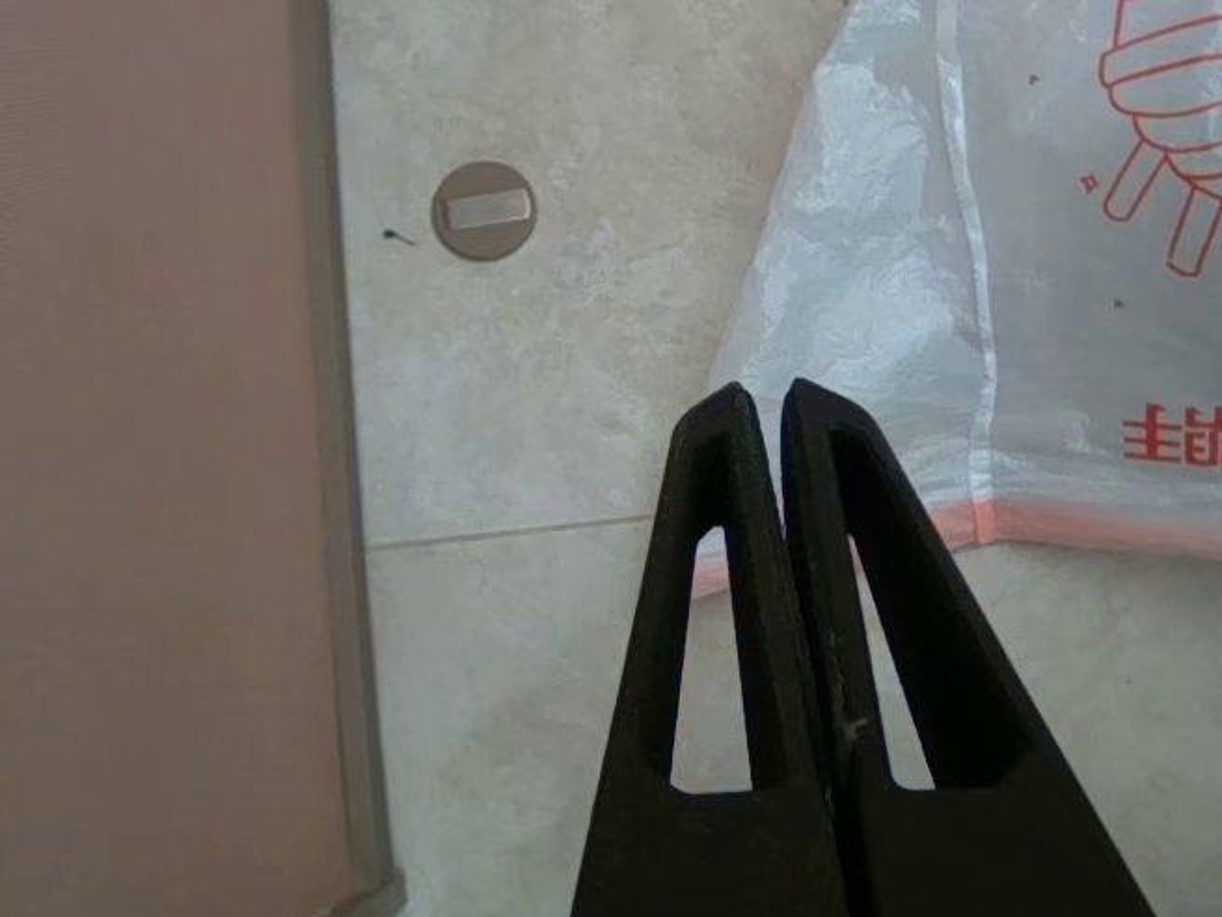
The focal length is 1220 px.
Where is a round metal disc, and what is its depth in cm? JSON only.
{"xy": [485, 207], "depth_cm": 69.7}
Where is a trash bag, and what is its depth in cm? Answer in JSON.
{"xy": [1064, 263], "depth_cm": 57.3}
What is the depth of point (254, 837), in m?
0.475
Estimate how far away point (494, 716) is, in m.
0.637
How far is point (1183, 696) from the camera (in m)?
0.638
